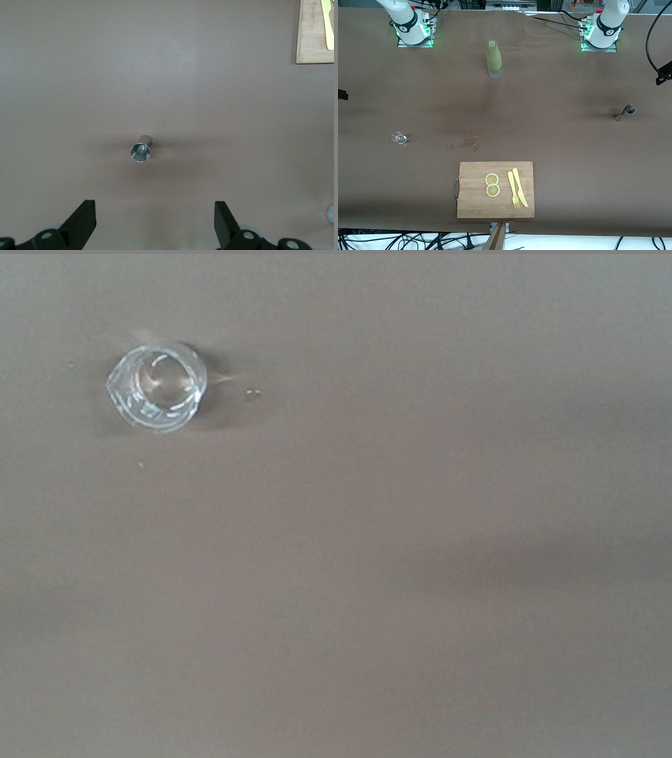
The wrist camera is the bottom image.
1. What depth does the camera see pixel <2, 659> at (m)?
0.524 m
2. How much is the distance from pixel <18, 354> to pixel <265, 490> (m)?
0.177 m
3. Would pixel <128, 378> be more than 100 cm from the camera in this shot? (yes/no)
no
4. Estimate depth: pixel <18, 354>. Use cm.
46.2 cm
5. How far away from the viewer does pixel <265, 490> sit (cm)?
49.6 cm
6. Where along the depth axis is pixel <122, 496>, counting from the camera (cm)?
49.2 cm
